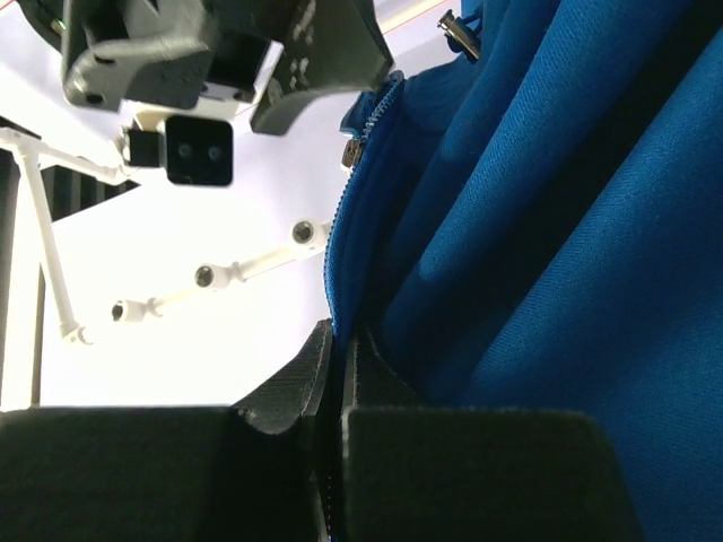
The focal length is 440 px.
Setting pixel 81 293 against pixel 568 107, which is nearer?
pixel 568 107

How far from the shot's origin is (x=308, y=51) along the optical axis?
0.663 feet

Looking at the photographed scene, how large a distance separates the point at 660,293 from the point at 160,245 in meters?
0.941

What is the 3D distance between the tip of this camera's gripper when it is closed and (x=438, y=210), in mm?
52

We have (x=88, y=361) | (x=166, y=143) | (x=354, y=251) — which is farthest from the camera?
(x=88, y=361)

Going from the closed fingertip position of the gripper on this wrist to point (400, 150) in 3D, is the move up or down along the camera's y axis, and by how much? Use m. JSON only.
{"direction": "up", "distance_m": 0.063}

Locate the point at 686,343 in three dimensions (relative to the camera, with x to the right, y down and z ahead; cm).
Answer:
(8.9, 1.9, 12.2)

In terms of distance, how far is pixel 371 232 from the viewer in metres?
0.146

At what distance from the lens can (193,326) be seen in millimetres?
878

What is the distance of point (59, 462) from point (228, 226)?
0.881 metres

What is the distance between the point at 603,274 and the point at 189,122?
0.238 metres

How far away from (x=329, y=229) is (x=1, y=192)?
4.864ft

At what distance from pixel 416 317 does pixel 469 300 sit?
0.060 feet

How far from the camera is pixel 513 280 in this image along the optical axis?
0.142m

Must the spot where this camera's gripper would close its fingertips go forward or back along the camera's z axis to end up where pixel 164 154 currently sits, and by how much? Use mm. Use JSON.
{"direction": "forward", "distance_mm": 108}

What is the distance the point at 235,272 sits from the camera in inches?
23.71

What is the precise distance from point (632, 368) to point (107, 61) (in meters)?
0.217

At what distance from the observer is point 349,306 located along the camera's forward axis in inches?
5.30

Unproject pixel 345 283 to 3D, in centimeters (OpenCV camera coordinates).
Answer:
(-0.6, 0.2, 13.5)

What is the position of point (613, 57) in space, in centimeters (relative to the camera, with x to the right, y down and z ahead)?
(6.2, -5.4, 10.9)

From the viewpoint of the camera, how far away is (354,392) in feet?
0.289

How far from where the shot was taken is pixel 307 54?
202 millimetres

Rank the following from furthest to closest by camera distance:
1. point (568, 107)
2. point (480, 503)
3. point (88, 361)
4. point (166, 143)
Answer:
point (88, 361) > point (166, 143) > point (568, 107) > point (480, 503)

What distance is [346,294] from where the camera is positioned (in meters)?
0.135

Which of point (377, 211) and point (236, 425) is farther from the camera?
point (377, 211)

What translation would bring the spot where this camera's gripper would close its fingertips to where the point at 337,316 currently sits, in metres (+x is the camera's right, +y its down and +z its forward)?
(-0.002, -0.007, -0.018)

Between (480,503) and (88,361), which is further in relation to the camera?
(88,361)
